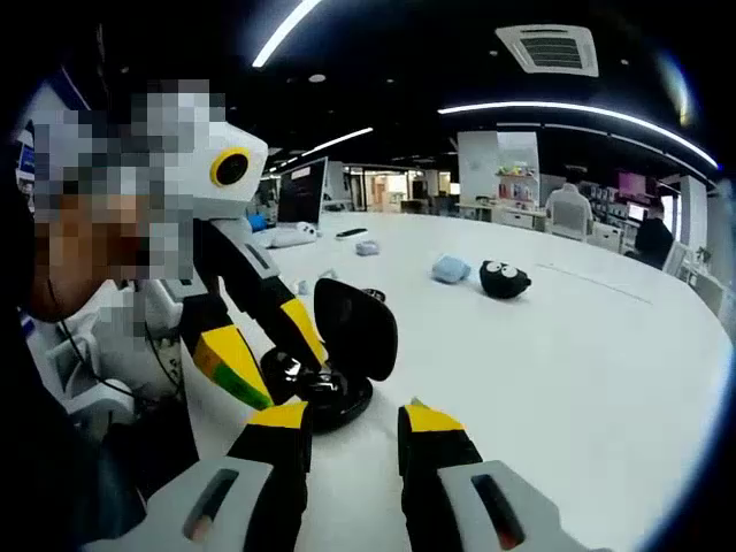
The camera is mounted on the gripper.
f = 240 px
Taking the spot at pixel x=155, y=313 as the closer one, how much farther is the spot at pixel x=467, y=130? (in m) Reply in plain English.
4.06 meters.
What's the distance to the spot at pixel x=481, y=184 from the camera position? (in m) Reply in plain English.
About 4.35 meters.
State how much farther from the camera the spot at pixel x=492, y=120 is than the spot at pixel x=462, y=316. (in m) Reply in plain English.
3.23 meters, approximately.
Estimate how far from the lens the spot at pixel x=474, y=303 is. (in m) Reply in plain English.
About 0.27 meters from the camera.
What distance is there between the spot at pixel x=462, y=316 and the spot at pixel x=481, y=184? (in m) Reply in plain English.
Around 5.33 meters.
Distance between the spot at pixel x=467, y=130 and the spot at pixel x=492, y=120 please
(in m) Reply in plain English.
About 0.75 meters apart.
